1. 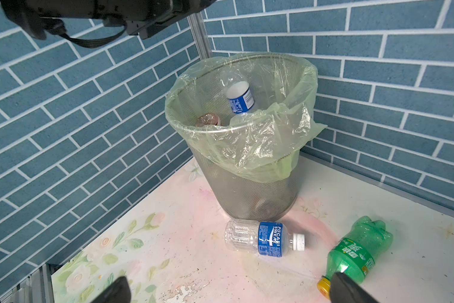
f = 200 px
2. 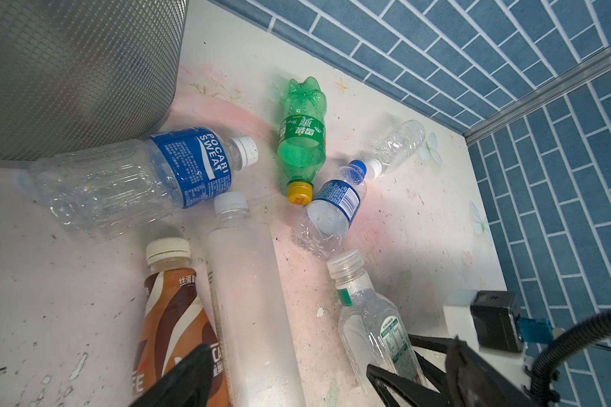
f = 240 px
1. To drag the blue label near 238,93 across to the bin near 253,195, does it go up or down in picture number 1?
down
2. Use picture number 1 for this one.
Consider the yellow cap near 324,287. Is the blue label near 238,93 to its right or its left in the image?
left
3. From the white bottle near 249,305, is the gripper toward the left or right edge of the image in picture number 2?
right
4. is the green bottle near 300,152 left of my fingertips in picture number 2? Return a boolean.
true
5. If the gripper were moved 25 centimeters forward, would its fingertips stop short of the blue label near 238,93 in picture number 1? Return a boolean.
true
